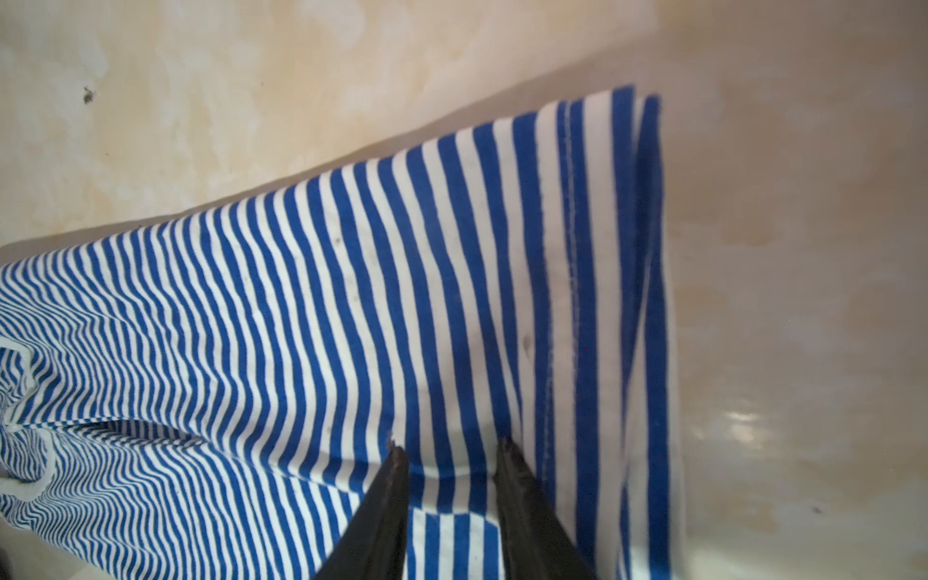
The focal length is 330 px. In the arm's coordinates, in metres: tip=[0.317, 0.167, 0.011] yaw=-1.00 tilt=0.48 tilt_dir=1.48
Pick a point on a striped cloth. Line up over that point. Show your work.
Striped cloth: at (430, 298)
Going straight down, the gripper lands at: (457, 466)
Error right in the picture: about -0.010 m
Error up in the picture: about 0.046 m
Picture right, in the arm's axes = (cos(yaw), sin(yaw)) = (cos(-1.00), sin(-1.00)) = (0.540, -0.841)
Picture up, in the arm's axes = (-sin(yaw), cos(yaw)) = (0.841, 0.540)
Move = error right * picture right + error up * picture up = -0.010 * (0.540, -0.841) + 0.046 * (0.841, 0.540) = (0.033, 0.033) m
New position = tip + move = (0.317, 0.167) + (0.033, 0.033) = (0.350, 0.200) m
Distance to move = sqrt(0.033^2 + 0.033^2) = 0.047 m
Lined up before the move (within 0.02 m)? 0.047 >= 0.02, so no
